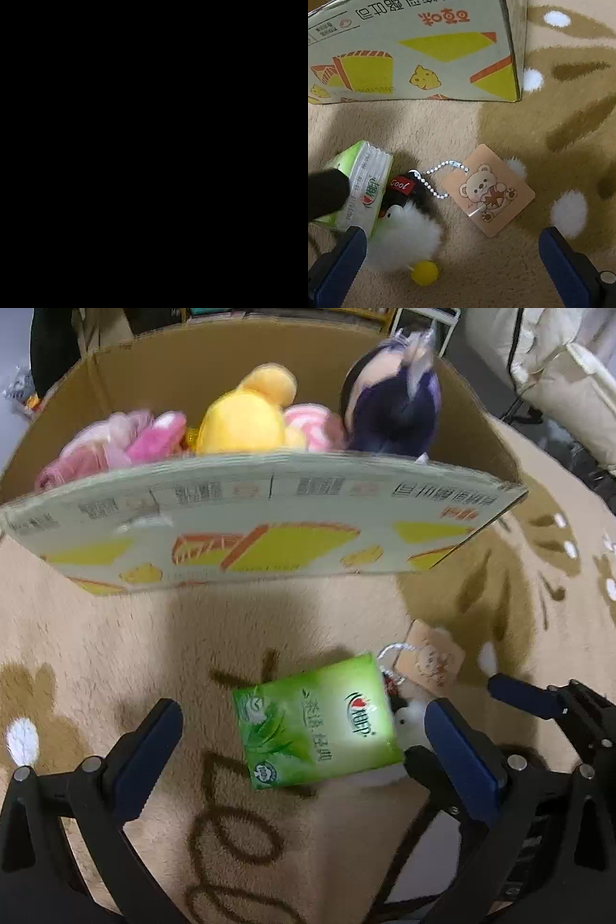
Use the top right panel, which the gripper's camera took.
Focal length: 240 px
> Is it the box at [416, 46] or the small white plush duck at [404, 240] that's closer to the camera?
the box
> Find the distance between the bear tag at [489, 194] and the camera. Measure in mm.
145 mm
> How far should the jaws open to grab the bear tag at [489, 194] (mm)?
49 mm
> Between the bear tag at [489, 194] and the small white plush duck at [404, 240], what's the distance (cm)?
6.5 cm
